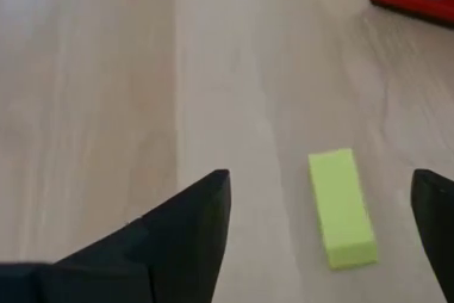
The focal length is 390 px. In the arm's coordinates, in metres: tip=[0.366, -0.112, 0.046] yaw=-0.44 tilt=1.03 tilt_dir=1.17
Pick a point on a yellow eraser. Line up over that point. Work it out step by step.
Yellow eraser: pixel (341, 206)
Spot straight below the gripper: (318, 251)
Error right in the image ≈ 0.010 m
Error up in the image ≈ 0.016 m
Image right, in the arm's axes = (cos(yaw), sin(yaw)) = (cos(-0.44), sin(-0.44)) = (0.905, -0.426)
Image up, in the arm's axes = (-sin(yaw), cos(yaw)) = (0.426, 0.905)
Move = error right * image right + error up * image up = 0.010 * (0.905, -0.426) + 0.016 * (0.426, 0.905) = (0.016, 0.010) m
Target = tip + move = (0.366, -0.112) + (0.016, 0.010) = (0.382, -0.102) m
Distance to move = sqrt(0.016^2 + 0.010^2) = 0.019 m
Lined up before the move (within 0.02 m)? 0.019 < 0.02, so yes
